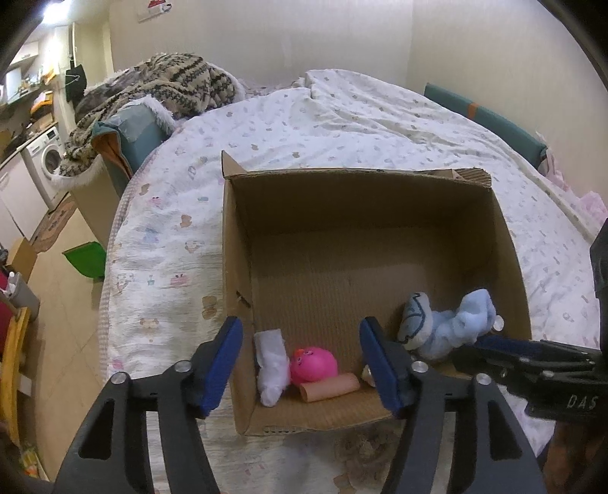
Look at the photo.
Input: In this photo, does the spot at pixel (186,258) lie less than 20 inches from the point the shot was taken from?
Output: yep
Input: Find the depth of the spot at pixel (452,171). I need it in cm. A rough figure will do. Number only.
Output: 26
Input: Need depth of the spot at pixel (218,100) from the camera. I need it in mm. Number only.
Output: 731
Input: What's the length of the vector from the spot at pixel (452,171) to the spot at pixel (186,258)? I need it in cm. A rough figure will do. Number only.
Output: 39
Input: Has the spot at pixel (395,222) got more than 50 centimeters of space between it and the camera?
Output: nope
